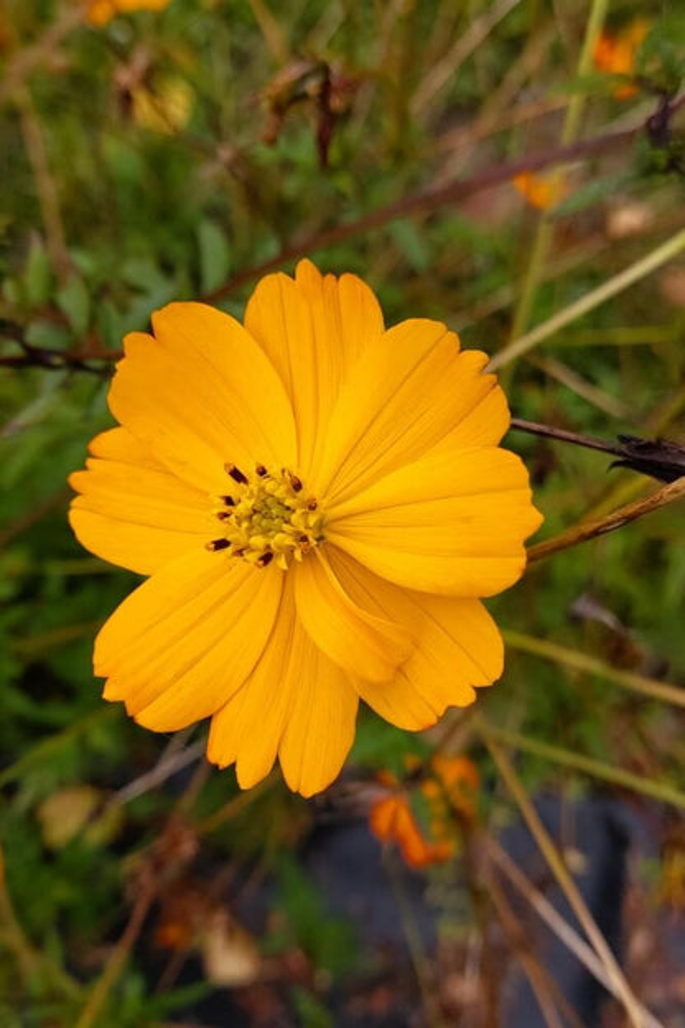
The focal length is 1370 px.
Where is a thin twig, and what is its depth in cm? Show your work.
Position in the image: (43, 185)
Edge pixels: (22, 86), (65, 280)
Size in pixels = √((65 - 22)² + (280 - 86)²) = 199 px
Actual size ≈ 4.0 cm
Distance from the camera = focal length × actual size / size in pixels = 1370 × 4.0 / 199 = 27.5 cm
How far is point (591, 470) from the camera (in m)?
0.257
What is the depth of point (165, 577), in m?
0.163
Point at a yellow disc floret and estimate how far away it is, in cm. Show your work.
Position in the image: (267, 518)
Edge pixels: (219, 506), (321, 531)
Size in pixels = √((321 - 219)² + (531 - 506)²) = 105 px
Actual size ≈ 1.3 cm
Distance from the camera = focal length × actual size / size in pixels = 1370 × 1.3 / 105 = 17.0 cm
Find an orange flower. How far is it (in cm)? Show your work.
Position in the image: (303, 523)
Edge pixels: (288, 780), (328, 275)
Size in pixels = √((328 - 288)² + (780 - 275)²) = 507 px
Actual size ≈ 6.0 cm
Distance from the camera = focal length × actual size / size in pixels = 1370 × 6.0 / 507 = 16.2 cm
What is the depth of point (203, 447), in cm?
16.8
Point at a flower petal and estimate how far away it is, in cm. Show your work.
Position in the image: (443, 523)
Edge pixels: (326, 537), (537, 513)
Size in pixels = √((537 - 326)² + (537 - 513)²) = 212 px
Actual size ≈ 2.4 cm
Distance from the camera = focal length × actual size / size in pixels = 1370 × 2.4 / 212 = 15.5 cm
